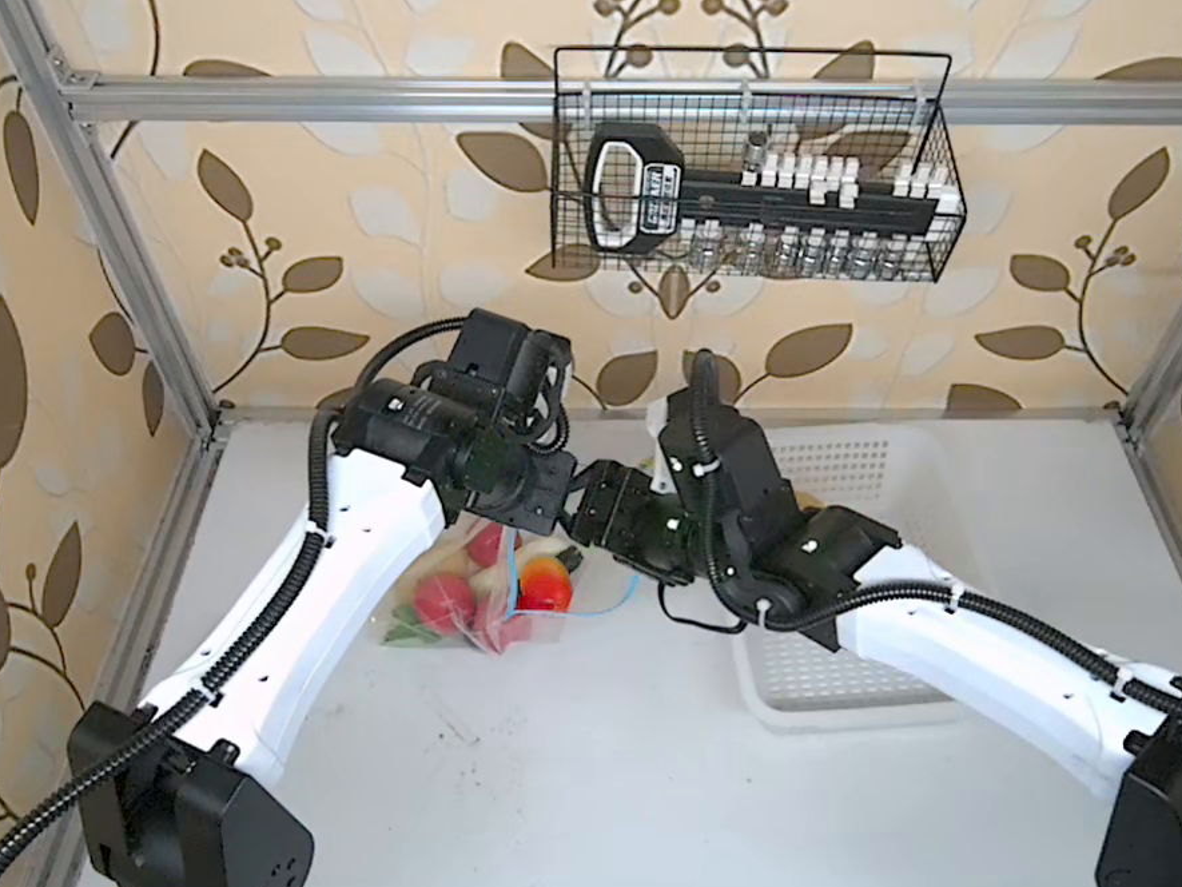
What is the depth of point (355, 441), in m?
0.550
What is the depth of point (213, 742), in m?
0.454
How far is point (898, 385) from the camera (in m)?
1.229
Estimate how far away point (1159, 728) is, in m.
0.479
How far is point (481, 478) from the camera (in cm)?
58.4
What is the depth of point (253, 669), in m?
0.473
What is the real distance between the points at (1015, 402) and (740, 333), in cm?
38.0
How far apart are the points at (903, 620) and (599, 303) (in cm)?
67.9
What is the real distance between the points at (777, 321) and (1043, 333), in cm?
31.9
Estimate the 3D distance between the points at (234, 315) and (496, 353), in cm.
66.7
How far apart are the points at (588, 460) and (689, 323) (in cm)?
46.0
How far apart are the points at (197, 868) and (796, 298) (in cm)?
89.2
